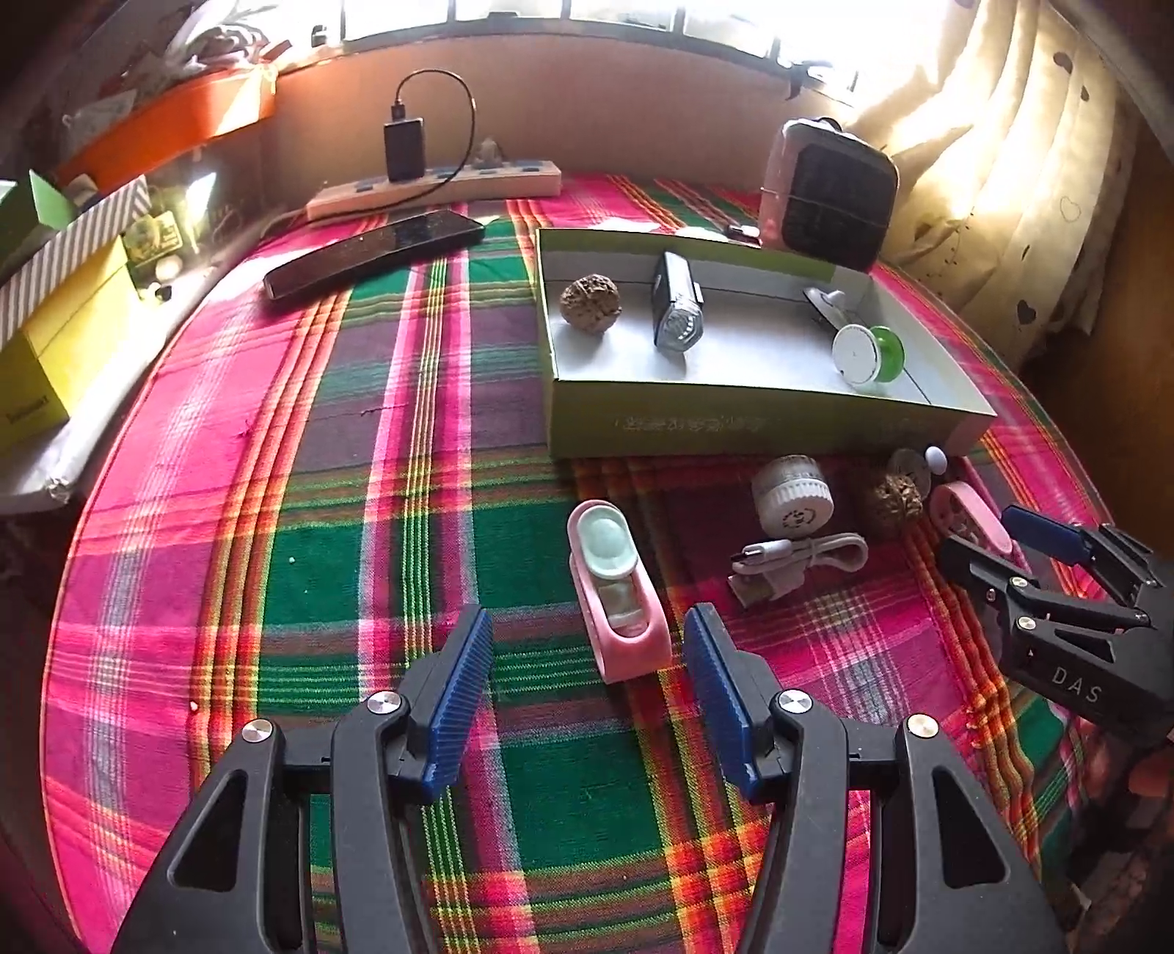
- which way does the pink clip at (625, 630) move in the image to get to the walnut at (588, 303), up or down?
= up
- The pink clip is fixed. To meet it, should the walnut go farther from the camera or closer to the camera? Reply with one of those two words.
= closer
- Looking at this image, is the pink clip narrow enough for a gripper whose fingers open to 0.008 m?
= no
